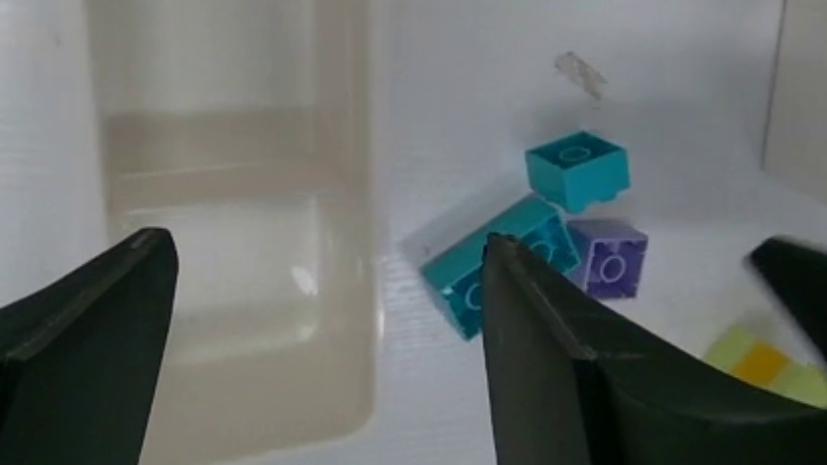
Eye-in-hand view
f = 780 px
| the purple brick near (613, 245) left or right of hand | Right. |
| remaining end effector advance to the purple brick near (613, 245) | 4.6 inches. |
